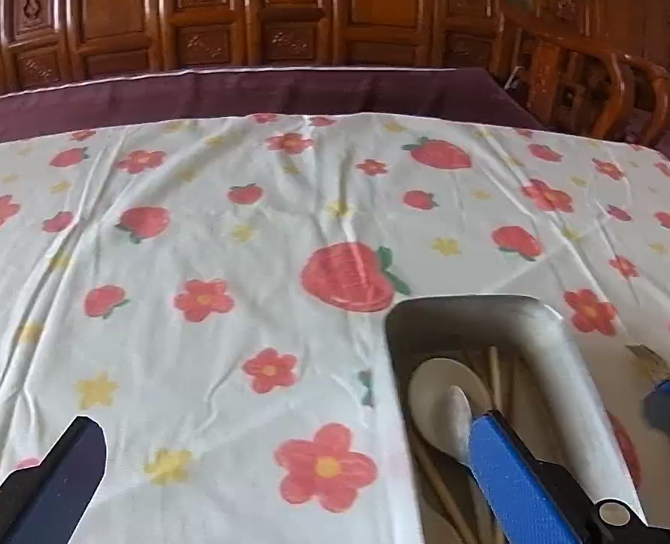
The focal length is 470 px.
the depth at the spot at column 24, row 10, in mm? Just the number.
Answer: 915
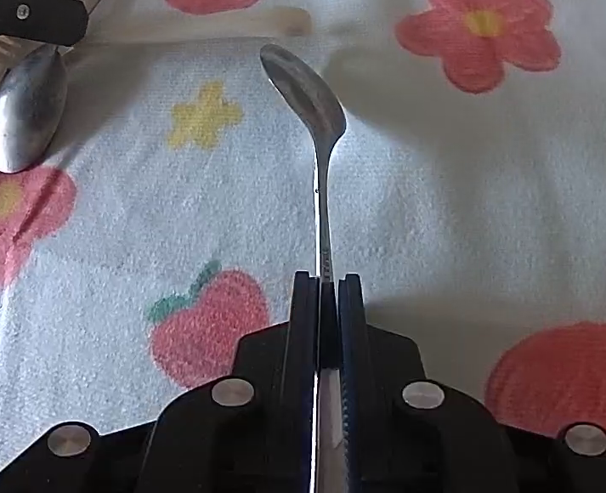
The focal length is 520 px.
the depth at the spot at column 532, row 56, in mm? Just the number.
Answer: 149
